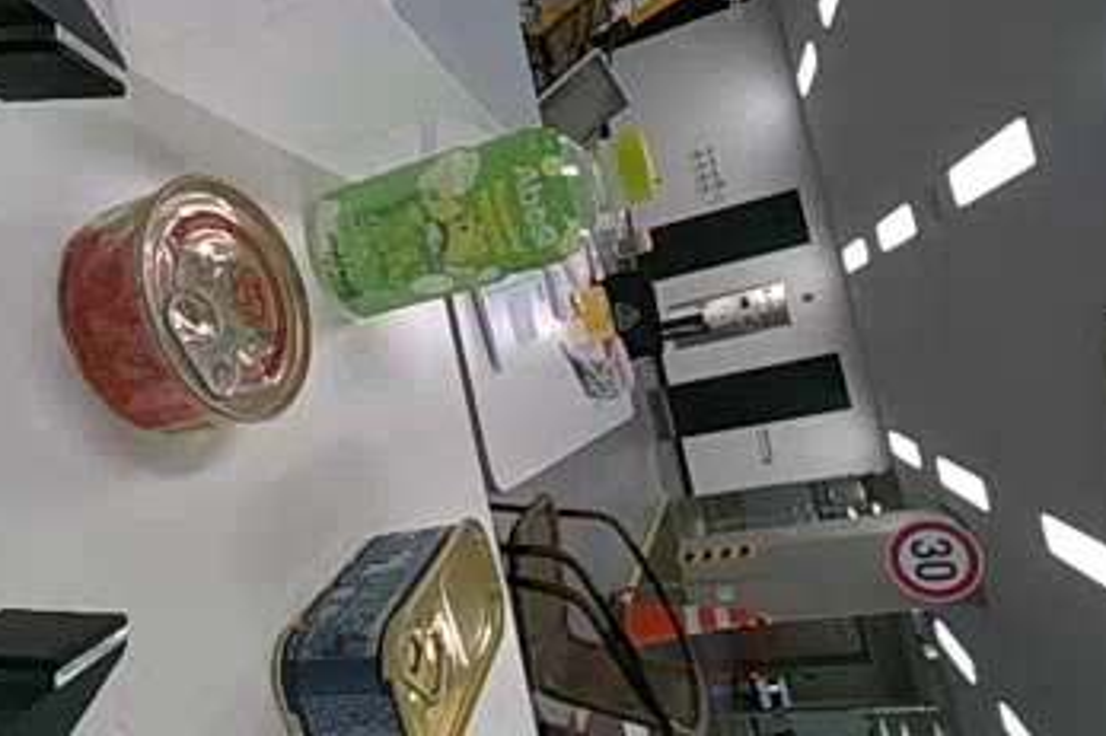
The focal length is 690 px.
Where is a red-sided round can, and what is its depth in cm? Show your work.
Pixel: (183, 297)
Opposite edges: (134, 203), (237, 422)
Size in pixels = √((237 − 134)² + (422 − 203)²) = 242 px
Real size ≈ 6.6 cm
Distance from the camera = focal length × real size / size in pixels = 690 × 6.6 / 242 = 18.8 cm
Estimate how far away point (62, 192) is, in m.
0.20
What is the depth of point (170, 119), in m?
0.25
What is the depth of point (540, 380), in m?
1.05
